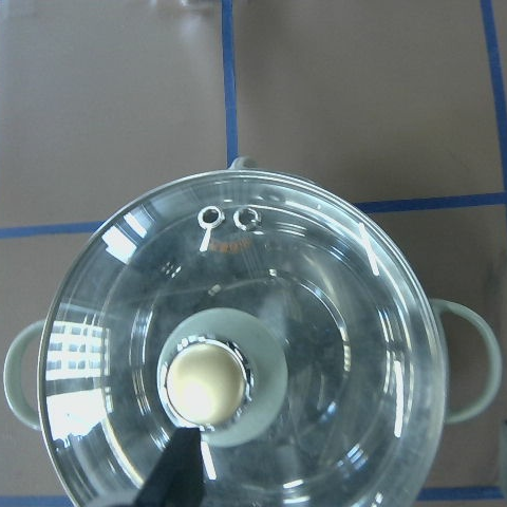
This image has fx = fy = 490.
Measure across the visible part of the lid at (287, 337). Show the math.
Physical size ≈ 24.3 cm
Edges: (45, 335), (441, 339)
Apparent size = sqrt((441 - 45)^2 + (339 - 335)^2) = 396 px
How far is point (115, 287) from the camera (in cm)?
32.5
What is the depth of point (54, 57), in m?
0.477
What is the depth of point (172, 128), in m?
0.456
